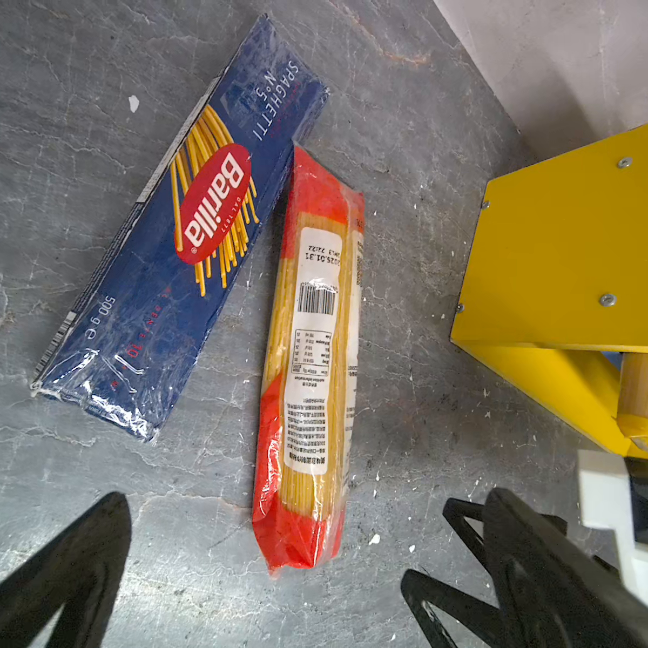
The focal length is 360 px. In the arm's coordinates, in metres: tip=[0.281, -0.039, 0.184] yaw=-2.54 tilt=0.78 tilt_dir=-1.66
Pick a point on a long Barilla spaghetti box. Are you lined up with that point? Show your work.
Long Barilla spaghetti box: at (116, 365)
Where the gripper would land if lowered vertically: (164, 415)
Error right in the picture ≈ -0.033 m
Error up in the picture ≈ 0.033 m
Picture right, in the arm's axes = (cos(yaw), sin(yaw)) = (cos(-2.54), sin(-2.54)) = (-0.824, -0.566)
Picture up, in the arm's axes = (-sin(yaw), cos(yaw)) = (0.566, -0.824)
Move = error right * picture right + error up * picture up = -0.033 * (-0.824, -0.566) + 0.033 * (0.566, -0.824) = (0.046, -0.009) m
New position = tip + move = (0.281, -0.039) + (0.046, -0.009) = (0.327, -0.048) m
Length of the move = sqrt(0.046^2 + (-0.009)^2) = 0.047 m
Lined up (within 0.02 m)? 0.047 >= 0.02, so no
